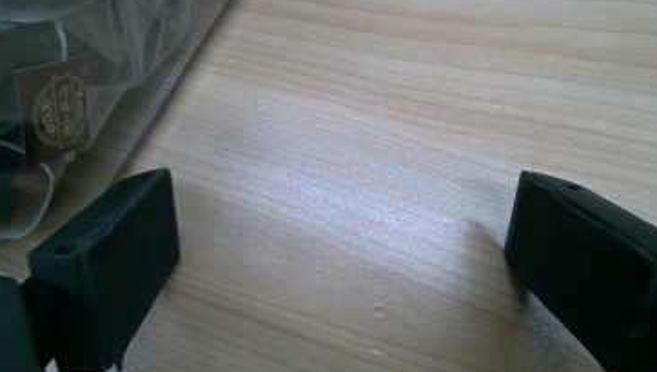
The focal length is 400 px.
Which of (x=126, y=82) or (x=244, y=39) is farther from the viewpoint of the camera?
(x=244, y=39)

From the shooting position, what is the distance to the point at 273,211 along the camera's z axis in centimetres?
10.2

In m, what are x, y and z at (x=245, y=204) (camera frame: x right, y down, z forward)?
(-0.022, 0.005, 0.102)

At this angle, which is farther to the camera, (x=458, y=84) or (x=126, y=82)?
(x=458, y=84)

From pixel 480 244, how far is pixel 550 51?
72 millimetres

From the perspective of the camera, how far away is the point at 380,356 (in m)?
0.089

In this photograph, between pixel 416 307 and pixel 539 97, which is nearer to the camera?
pixel 416 307

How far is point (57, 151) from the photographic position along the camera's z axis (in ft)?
0.252

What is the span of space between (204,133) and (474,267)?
80 millimetres

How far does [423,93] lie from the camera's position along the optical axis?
11.9 cm

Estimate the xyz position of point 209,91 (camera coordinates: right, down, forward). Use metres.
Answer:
(-0.036, -0.028, 0.117)

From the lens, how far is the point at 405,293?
0.095 metres

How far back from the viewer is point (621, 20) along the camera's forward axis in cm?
13.5

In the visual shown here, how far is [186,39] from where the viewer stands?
11.9cm

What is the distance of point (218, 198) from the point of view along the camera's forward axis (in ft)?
0.337

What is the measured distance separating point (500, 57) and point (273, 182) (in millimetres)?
82

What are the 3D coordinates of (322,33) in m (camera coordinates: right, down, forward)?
(-0.002, -0.050, 0.128)

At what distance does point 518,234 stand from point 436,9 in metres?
0.085

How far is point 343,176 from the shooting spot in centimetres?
10.7

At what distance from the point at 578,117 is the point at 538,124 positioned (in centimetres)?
1.3
